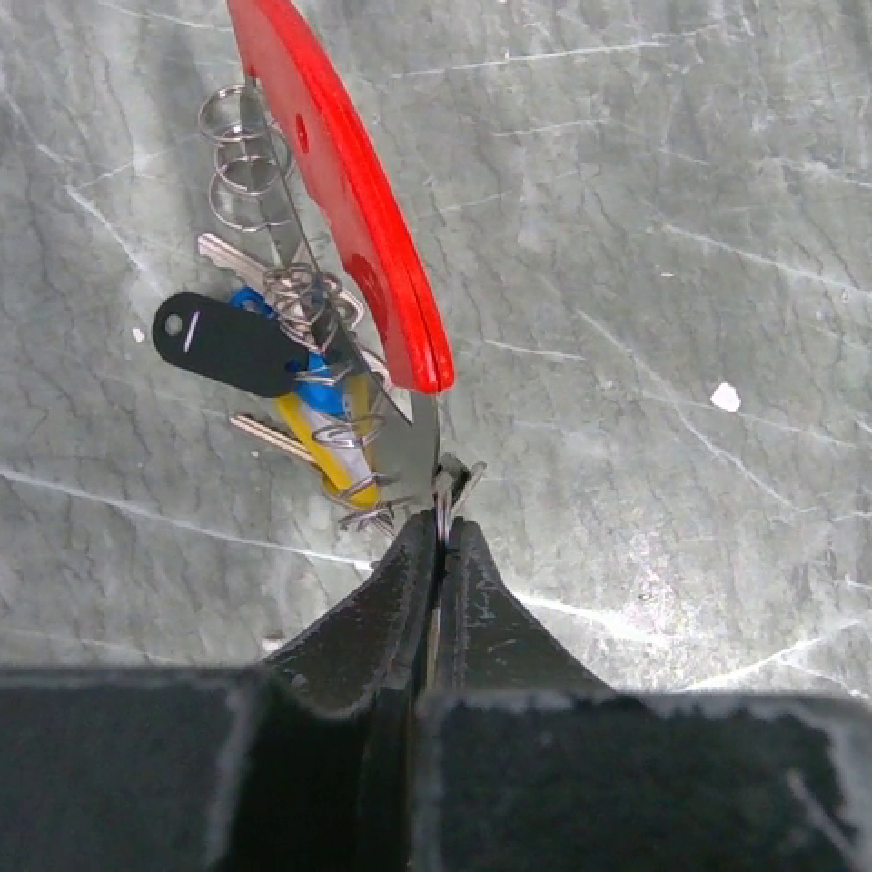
To get the black tag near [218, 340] to the red handle, which way does it have to go in the frame: down or up? Format: JSON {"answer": "up"}
width of the black tag less than 2 in? Format: JSON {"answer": true}
To get to the red handle, which way along the depth axis does the black tag move, closer to the camera or farther from it? Format: JSON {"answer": "closer"}
